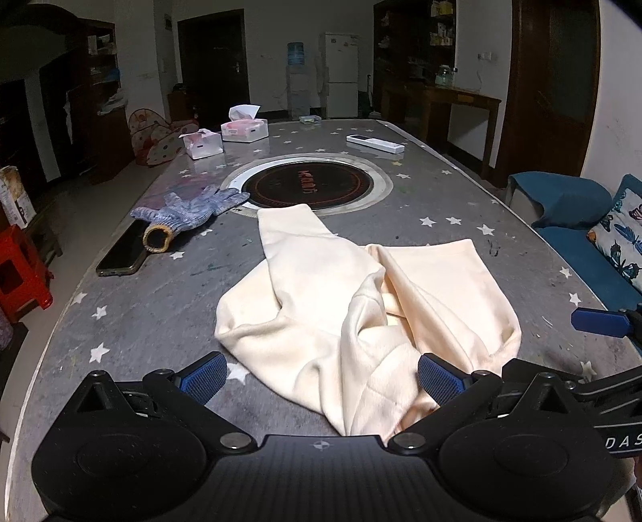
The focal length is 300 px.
> Depth estimate for the spot at x=298, y=352, please. Round it. Reply in plain English.
The camera sees the spot at x=298, y=352 at a depth of 8 in.
> Estimate depth: the spot at x=217, y=208. Round it. Reply in plain English.
From where the picture was taken, the spot at x=217, y=208 is about 17 in away.
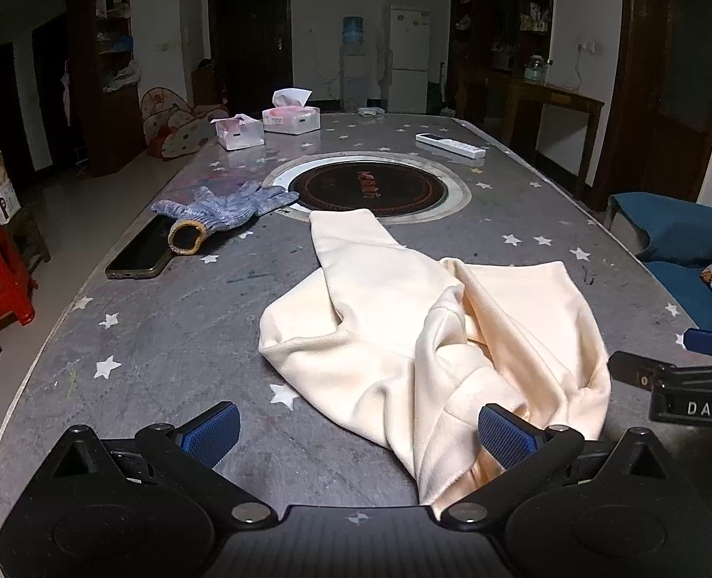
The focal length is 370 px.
> Depth estimate for the spot at x=382, y=451, please. Round it. Reply in plain English.
The camera sees the spot at x=382, y=451 at a depth of 8 in.
> Estimate depth: the spot at x=99, y=81. Round it. Reply in plain English.
From where the picture was taken, the spot at x=99, y=81 is about 98 in away.
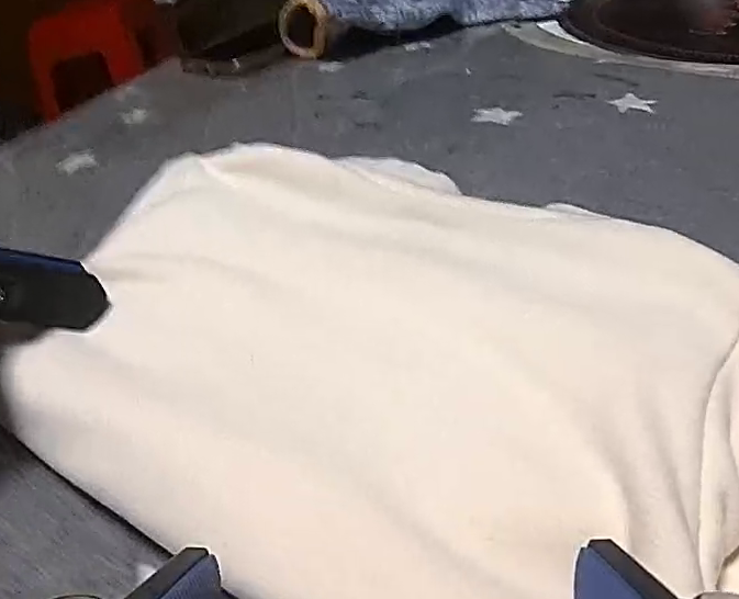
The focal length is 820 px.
> Depth estimate for the spot at x=393, y=512, please. Round it. Reply in plain English.
The camera sees the spot at x=393, y=512 at a depth of 6 in.
> Estimate depth: the spot at x=130, y=472. Round it. Reply in plain English.
From where the picture was taken, the spot at x=130, y=472 is about 8 in away.
